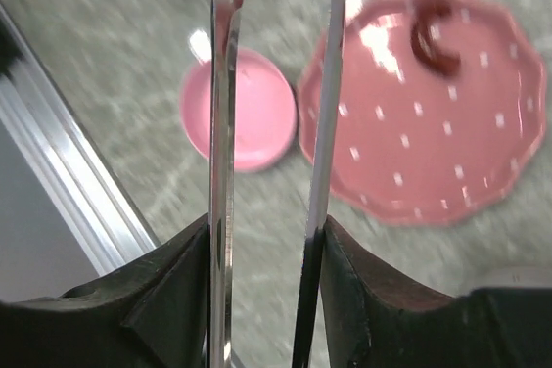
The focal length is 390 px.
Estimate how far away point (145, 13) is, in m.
0.404
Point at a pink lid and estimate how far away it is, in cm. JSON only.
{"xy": [265, 102], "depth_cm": 36.6}
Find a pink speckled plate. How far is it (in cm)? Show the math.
Pixel: (433, 147)
Opposite edges: (341, 97), (544, 117)
Apparent size = sqrt((544 - 341)^2 + (117 - 97)^2) = 204 px
Real size: about 15.9 cm
Distance = focal length * real size / apparent size = 390 * 15.9 / 204 = 30.4 cm
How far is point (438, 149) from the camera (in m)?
0.327
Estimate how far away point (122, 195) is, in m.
0.437
